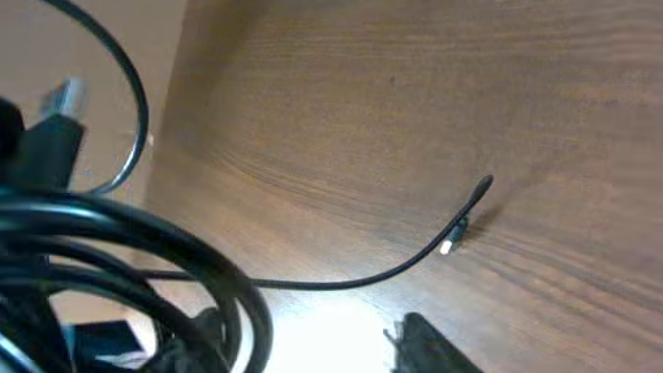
The spot at (30,104) sits 73.7 centimetres from the camera.
The spot at (252,80) sits 60.9 centimetres from the camera.
The spot at (274,256) sits 51.7 centimetres from the camera.
The spot at (659,270) sits 24.7 centimetres from the camera.
The spot at (310,68) sits 50.9 centimetres from the camera.
